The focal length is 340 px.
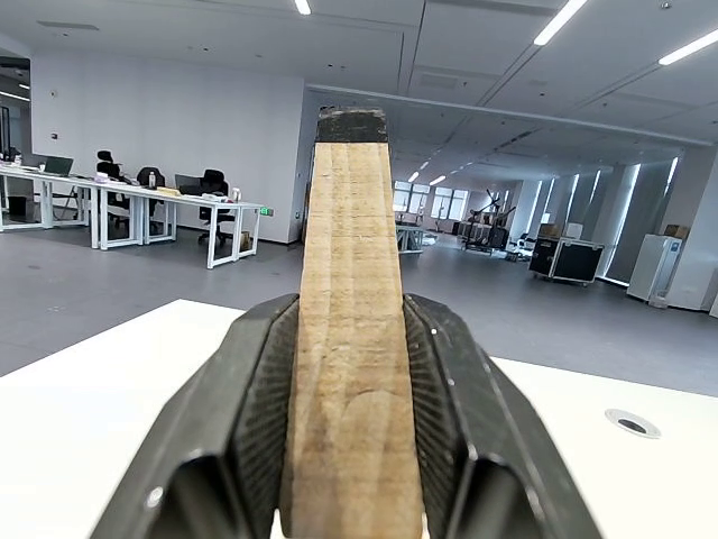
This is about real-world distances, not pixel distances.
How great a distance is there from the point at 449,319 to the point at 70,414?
359 mm

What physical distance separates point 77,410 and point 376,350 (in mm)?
343

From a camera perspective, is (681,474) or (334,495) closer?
(334,495)

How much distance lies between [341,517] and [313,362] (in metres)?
0.034

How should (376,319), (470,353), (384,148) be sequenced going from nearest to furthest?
(470,353) → (376,319) → (384,148)

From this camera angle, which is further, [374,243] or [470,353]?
[374,243]

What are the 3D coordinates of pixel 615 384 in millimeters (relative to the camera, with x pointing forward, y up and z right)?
(535, -154, 404)

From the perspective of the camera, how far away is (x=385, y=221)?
0.115m

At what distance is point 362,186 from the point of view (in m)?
0.123

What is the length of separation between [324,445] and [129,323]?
0.505 metres

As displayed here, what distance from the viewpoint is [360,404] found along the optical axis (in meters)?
0.082

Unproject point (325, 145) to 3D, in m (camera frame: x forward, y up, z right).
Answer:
(0.134, 0.056, -0.013)

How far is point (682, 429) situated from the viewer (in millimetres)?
433

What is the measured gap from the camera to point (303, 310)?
96 mm

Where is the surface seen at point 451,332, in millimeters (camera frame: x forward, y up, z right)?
(75, -10, 21)

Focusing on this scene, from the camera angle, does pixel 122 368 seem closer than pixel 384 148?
No

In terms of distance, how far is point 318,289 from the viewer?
0.100 m

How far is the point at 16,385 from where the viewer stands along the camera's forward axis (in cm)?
31.6

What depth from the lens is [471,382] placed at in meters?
0.062

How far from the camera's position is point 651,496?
0.308m

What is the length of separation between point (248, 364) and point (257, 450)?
0.016 metres

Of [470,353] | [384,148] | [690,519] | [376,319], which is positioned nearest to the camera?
[470,353]
